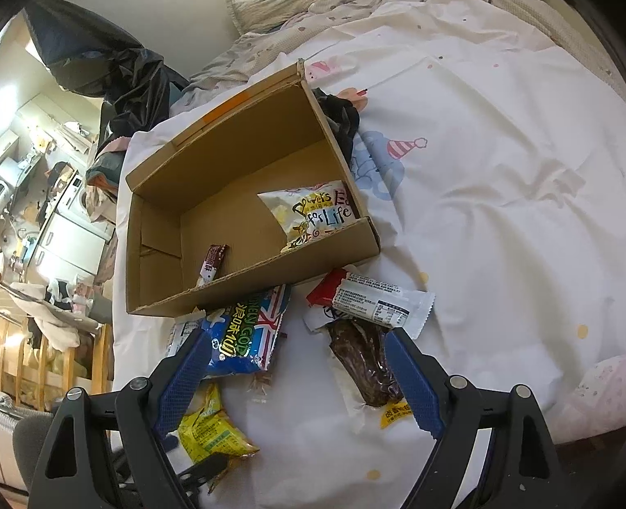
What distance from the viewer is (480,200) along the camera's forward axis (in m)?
0.202

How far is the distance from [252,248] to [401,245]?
0.577 feet

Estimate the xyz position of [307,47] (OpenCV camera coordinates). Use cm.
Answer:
(-0.4, -67.0, 61.2)

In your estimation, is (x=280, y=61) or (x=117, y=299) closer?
(x=117, y=299)

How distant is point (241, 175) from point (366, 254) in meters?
0.221

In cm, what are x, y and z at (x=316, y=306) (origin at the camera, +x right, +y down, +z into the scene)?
(0.4, 5.0, 24.1)

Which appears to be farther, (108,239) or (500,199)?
(108,239)

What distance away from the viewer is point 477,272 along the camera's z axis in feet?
0.592

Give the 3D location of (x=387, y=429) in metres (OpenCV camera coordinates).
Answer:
(0.061, 0.136, 0.158)

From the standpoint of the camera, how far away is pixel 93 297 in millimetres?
1234

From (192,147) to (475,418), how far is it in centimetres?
34.2

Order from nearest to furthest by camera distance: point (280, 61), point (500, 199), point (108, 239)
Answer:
point (500, 199), point (280, 61), point (108, 239)

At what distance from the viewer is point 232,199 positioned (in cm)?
34.4

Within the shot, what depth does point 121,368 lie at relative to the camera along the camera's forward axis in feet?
1.085

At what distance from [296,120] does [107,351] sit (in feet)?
5.390

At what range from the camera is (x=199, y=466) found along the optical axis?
133 mm

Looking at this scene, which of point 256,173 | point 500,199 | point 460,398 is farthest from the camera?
point 256,173

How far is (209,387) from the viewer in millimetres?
233

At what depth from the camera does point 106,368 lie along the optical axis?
1022 millimetres

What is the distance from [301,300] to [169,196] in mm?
256

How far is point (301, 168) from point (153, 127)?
26.42 inches

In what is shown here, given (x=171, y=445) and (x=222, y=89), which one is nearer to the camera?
(x=171, y=445)

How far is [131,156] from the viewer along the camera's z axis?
527mm
